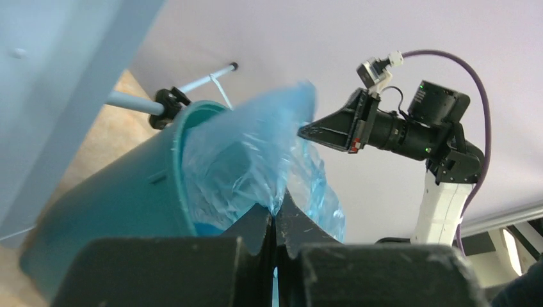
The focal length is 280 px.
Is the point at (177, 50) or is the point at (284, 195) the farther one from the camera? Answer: The point at (177, 50)
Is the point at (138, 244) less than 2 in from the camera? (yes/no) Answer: Yes
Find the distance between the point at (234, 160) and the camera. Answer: About 5 in
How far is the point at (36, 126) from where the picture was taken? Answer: About 10 in
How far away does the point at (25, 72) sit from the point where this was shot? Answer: About 8 in
